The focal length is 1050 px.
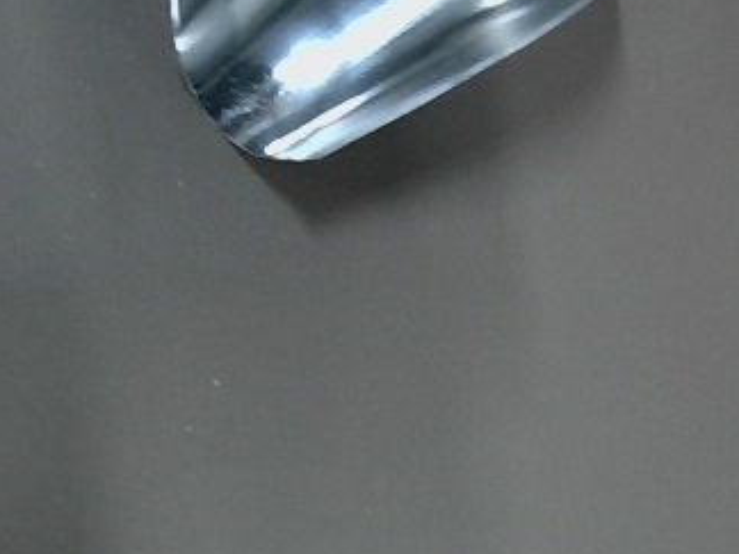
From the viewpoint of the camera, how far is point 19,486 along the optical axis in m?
0.309

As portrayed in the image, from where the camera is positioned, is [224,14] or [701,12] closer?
[224,14]

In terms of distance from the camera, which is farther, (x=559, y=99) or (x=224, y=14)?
(x=559, y=99)

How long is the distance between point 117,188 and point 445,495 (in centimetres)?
13.8

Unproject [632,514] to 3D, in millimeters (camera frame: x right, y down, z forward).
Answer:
(80, 73, 329)

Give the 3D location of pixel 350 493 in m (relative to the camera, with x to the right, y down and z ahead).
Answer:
(-0.006, 0.066, 0.320)

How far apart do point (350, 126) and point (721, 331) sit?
132 millimetres

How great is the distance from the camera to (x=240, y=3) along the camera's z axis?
1.030 feet

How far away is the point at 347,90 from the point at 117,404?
11.7cm

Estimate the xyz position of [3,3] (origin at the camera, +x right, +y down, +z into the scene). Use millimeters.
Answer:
(-113, -85, 324)

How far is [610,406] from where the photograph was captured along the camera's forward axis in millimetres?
332

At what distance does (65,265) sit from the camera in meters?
0.318

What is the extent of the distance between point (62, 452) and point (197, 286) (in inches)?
2.58

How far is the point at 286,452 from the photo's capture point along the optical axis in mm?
319

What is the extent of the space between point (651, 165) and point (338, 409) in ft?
0.403

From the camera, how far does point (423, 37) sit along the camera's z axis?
316 mm

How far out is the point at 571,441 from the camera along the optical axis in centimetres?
32.9

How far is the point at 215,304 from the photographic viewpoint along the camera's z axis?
322mm

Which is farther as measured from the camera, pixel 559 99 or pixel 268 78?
pixel 559 99

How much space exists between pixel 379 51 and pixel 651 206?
98 millimetres

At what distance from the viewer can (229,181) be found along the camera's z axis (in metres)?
0.326
